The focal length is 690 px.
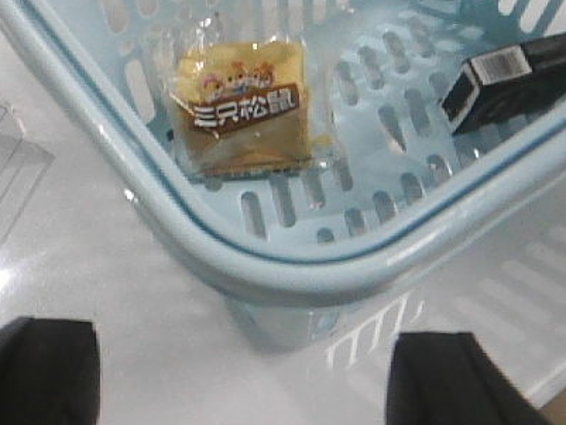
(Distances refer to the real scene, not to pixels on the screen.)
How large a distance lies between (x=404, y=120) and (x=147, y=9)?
18.0 cm

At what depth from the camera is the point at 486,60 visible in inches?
15.75

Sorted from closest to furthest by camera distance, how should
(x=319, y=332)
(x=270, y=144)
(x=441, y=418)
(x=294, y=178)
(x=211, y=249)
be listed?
1. (x=441, y=418)
2. (x=211, y=249)
3. (x=319, y=332)
4. (x=270, y=144)
5. (x=294, y=178)

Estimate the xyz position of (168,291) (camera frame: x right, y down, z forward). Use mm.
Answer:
(-67, 46, 404)

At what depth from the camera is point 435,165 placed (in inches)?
17.11

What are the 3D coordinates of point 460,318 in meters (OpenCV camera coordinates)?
(0.100, 0.060, 0.398)

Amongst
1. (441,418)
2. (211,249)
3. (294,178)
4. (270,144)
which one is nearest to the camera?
(441,418)

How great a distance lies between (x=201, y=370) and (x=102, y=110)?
19.1 cm

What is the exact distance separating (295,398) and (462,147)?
18.7 cm

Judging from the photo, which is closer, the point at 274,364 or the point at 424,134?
the point at 274,364

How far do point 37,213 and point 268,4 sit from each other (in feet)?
0.631

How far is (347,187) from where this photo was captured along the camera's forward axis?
427mm

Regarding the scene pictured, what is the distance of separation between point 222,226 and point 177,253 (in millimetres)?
18

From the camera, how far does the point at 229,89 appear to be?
1.210ft

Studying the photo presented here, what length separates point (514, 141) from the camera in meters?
0.231

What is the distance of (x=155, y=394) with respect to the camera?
0.376m

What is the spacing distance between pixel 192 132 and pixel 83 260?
11.0 centimetres

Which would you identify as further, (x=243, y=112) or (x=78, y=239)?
(x=78, y=239)

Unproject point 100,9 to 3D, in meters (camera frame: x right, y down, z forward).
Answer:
(-0.090, -0.100, 0.340)

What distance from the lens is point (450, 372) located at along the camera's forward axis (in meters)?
0.101

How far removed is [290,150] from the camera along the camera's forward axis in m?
0.403

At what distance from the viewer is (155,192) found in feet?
0.720

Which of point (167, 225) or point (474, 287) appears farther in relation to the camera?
point (474, 287)
